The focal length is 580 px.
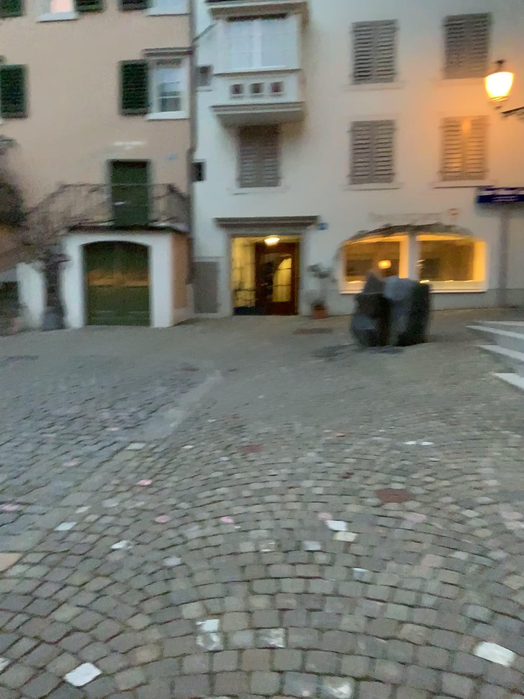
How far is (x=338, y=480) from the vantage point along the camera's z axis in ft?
11.2

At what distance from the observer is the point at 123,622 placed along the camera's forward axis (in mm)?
2102

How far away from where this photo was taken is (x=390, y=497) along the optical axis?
3146mm

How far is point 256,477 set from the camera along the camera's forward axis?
352cm

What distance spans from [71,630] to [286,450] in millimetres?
2162

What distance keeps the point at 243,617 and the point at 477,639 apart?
0.81 metres

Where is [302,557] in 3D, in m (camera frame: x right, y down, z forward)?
(0.18, 0.94, 2.53)

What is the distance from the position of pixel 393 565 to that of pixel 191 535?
3.11 ft

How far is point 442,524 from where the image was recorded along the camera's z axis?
9.18 feet

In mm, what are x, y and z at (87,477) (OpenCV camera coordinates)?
(-1077, 844, 3596)

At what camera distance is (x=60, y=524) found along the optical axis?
2934mm

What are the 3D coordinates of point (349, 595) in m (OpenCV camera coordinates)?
(0.34, 0.98, 2.23)

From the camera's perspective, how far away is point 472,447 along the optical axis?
153 inches

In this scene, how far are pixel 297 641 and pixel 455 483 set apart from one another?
1.66 m

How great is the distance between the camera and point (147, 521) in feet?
9.61

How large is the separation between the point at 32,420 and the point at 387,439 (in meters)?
2.95

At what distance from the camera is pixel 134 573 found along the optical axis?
243 centimetres
